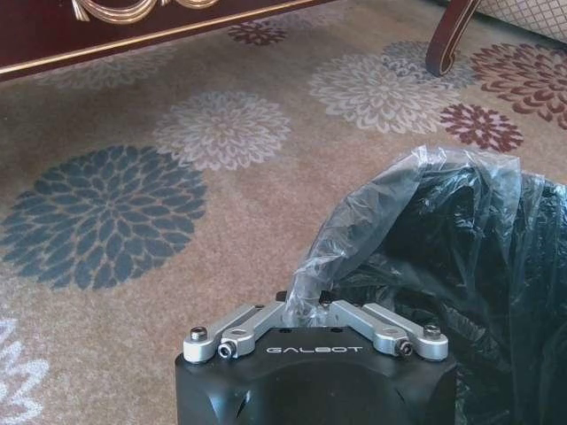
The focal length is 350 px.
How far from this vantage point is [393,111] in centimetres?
95.8

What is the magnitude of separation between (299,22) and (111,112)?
0.814 m

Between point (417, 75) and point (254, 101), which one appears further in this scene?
point (417, 75)

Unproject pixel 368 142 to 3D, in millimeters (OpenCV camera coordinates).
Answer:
(204, -184, 858)

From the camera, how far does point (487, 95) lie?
3.416 ft

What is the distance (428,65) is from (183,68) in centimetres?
75.9

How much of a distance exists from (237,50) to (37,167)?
710mm

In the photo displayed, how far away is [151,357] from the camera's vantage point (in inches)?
19.97

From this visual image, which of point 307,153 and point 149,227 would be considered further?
point 307,153

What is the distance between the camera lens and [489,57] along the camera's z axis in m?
1.210

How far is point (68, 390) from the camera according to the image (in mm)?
473

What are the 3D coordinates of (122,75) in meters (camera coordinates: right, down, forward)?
(-0.473, -0.414, 1.010)

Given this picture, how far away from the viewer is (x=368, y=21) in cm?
136.2

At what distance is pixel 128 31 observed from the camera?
462 mm

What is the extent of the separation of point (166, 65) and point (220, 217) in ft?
2.114

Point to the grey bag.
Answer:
(390,204)

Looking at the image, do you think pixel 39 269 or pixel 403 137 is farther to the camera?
pixel 403 137

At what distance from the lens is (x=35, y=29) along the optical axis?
0.401m
